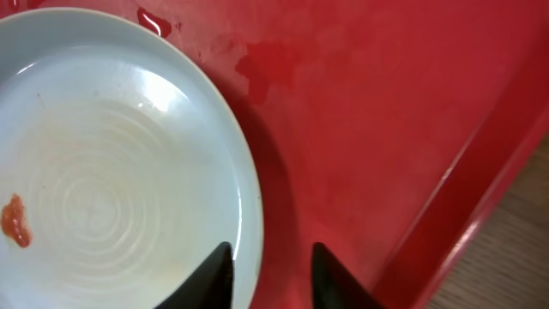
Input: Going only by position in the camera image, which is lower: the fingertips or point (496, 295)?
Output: Point (496, 295)
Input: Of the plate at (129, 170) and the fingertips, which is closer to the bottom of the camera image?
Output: The fingertips
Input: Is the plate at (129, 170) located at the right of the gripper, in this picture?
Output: No
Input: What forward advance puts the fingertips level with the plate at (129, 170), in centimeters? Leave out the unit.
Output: 4.2
